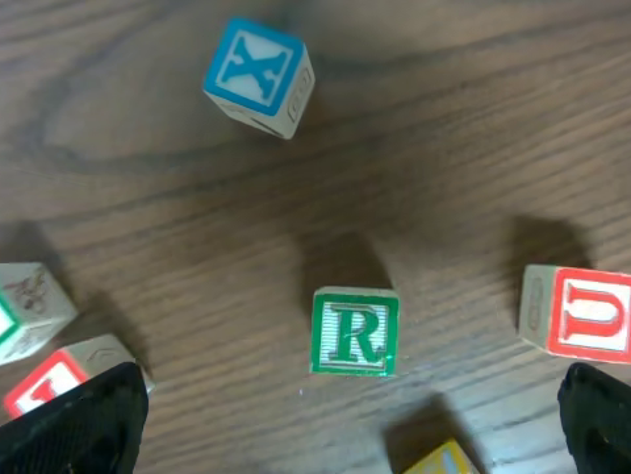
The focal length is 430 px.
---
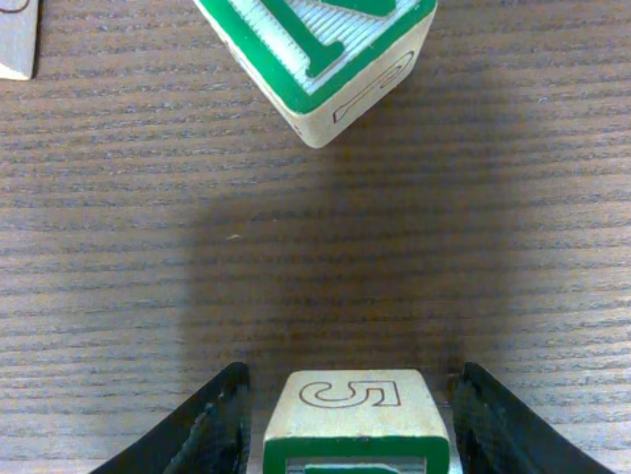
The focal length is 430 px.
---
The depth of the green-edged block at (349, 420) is 72 mm.
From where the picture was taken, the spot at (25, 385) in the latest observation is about 103 mm away.
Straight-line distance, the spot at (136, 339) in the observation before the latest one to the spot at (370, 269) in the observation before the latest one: 105 mm.
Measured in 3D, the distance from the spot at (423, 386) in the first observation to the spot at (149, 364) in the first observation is 116 mm.
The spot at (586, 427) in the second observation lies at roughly 93 mm from the camera.
